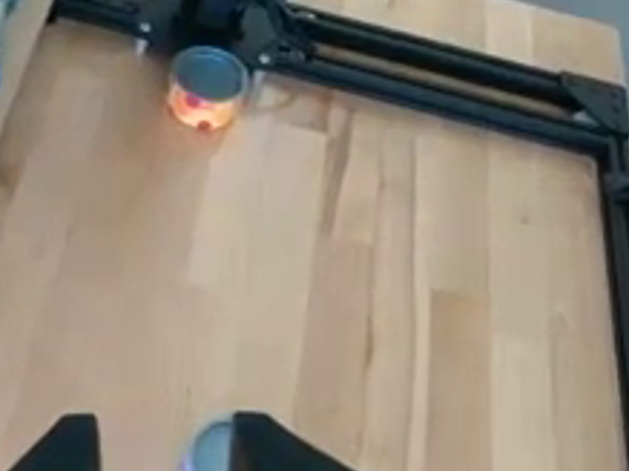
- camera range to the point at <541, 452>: 0.713 metres
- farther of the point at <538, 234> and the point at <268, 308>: the point at <538, 234>
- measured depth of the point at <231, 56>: 0.818 metres
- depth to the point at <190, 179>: 0.760 metres
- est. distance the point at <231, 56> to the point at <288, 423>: 0.331 metres
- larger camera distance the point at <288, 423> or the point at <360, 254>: the point at <360, 254>
